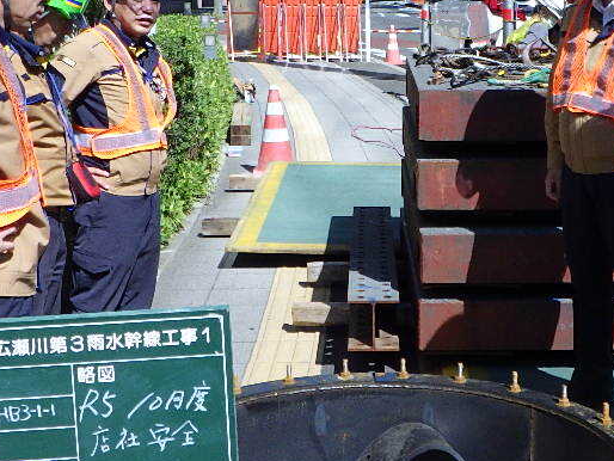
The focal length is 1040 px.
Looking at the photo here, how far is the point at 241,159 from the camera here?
37.9 ft

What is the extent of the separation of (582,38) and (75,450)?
2921 mm

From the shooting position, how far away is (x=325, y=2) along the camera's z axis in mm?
22648

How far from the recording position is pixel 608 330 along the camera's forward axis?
14.6 ft

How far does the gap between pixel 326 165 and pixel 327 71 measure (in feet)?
37.2

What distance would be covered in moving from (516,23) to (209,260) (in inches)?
203

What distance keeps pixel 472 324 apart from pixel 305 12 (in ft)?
59.6

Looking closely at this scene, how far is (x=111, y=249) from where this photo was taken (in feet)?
14.9

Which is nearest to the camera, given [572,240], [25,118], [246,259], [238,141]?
[25,118]

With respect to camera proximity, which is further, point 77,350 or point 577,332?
point 577,332

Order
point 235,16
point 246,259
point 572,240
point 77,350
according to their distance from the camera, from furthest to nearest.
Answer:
point 235,16 → point 246,259 → point 572,240 → point 77,350

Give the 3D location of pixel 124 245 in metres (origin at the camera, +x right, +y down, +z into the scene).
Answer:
(-0.78, 0.06, 4.57)

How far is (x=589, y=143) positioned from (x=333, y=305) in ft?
6.87

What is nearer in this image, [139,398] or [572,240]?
[139,398]

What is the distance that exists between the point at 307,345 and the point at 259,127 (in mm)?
8032

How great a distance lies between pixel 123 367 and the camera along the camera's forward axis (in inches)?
81.7

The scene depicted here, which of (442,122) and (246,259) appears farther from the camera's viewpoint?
(246,259)

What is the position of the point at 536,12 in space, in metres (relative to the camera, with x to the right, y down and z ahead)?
(2.39, -2.26, 10.52)

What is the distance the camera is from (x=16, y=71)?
3.23 m

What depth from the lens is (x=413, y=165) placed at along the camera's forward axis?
5.19 m

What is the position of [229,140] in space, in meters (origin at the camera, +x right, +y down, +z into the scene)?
(-0.90, -1.07, 12.20)

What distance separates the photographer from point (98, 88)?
455 centimetres

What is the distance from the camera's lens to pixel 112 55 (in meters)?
4.57
